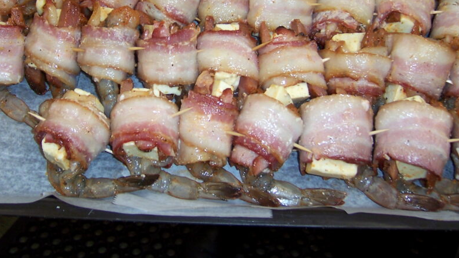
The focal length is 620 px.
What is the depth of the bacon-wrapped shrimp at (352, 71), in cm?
47.9
